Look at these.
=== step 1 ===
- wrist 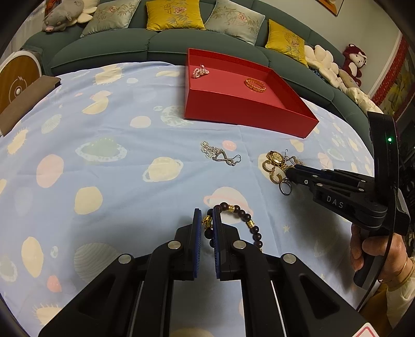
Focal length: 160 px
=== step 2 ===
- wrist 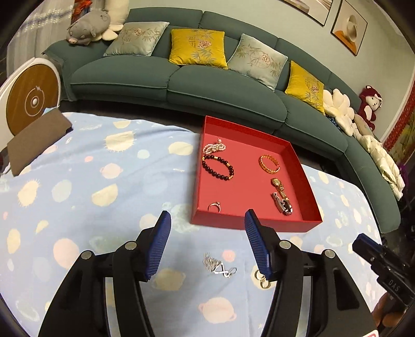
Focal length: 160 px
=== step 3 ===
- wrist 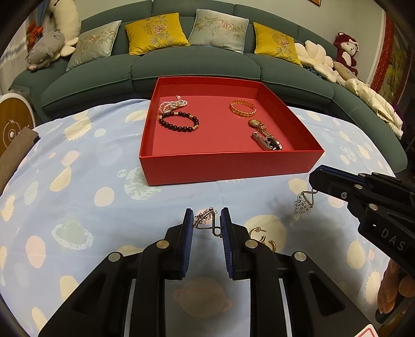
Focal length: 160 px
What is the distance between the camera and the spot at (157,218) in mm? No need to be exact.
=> 160 millimeters
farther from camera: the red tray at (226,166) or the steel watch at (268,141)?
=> the steel watch
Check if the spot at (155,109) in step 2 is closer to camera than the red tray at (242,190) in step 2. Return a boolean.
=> false
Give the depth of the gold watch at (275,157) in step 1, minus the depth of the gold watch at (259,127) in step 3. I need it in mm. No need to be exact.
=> -48 millimeters
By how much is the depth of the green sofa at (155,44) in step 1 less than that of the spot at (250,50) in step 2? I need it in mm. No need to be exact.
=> 318 millimeters
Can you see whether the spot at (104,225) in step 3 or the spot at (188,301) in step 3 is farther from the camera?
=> the spot at (104,225) in step 3
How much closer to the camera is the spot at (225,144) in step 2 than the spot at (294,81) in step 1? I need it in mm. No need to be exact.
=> 437 millimeters
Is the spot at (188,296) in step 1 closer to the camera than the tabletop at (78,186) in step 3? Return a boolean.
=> true
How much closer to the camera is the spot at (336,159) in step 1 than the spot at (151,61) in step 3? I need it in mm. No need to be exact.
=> 368 millimeters
